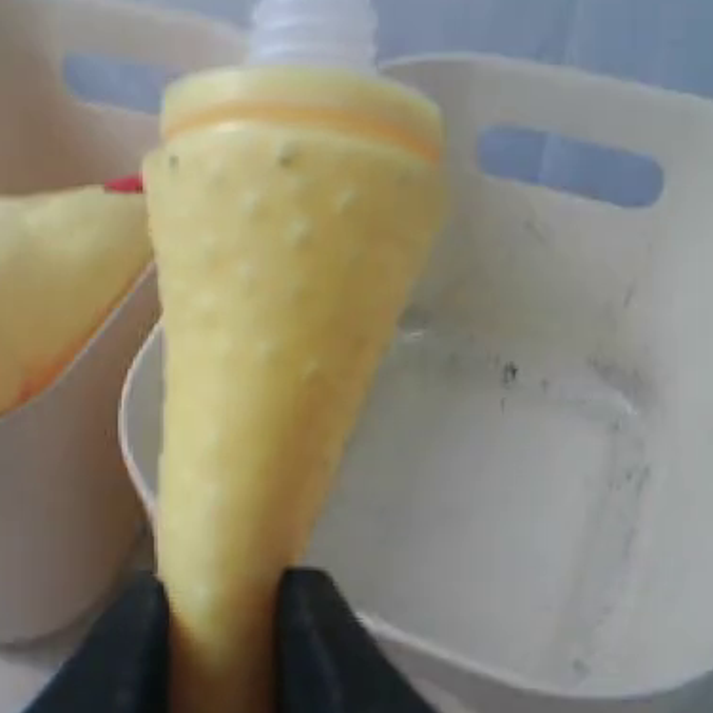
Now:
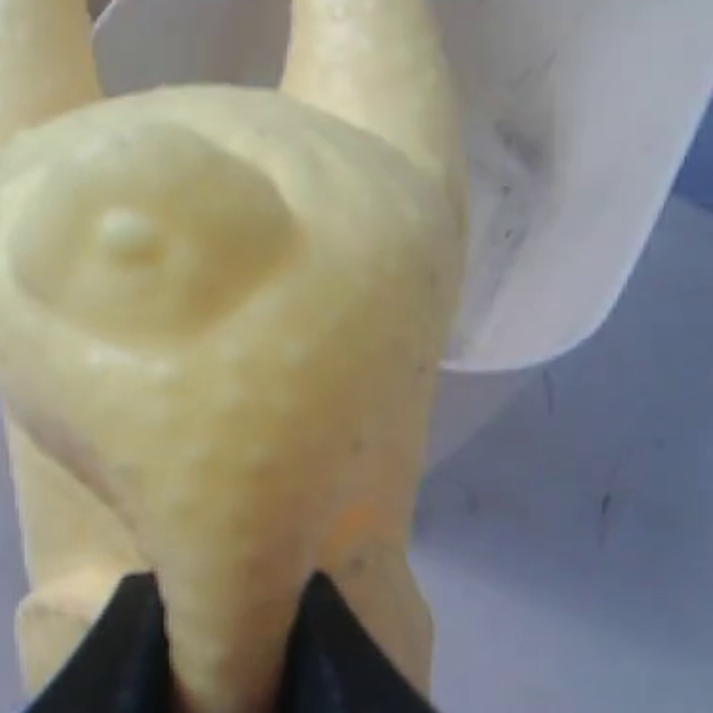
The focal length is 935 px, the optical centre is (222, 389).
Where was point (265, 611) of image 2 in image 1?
moved
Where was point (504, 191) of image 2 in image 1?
[613, 429]
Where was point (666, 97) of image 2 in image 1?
out of view
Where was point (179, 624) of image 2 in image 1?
moved
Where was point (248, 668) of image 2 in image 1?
moved
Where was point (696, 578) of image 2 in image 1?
out of view
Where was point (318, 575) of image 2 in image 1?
on the gripper
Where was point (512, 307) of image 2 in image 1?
[655, 566]
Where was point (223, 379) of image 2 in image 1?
out of view
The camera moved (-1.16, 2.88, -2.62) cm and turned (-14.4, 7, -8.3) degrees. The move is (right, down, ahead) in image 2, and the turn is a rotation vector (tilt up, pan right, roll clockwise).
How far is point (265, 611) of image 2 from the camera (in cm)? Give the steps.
In image 1: it moved, so can't triangulate
Estimated depth ≈ 10.5 cm
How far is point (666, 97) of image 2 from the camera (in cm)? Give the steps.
In image 1: out of view, so can't triangulate
Estimated depth ≈ 33.3 cm
